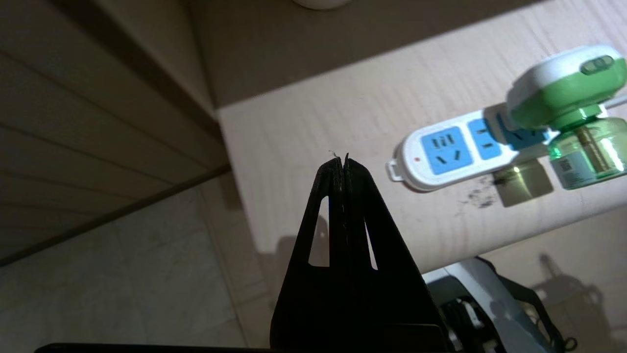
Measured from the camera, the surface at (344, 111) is 13 inches away.
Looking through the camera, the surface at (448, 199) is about 12 inches away.
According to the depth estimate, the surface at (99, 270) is 40 inches from the camera.
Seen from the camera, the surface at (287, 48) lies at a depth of 13 inches.
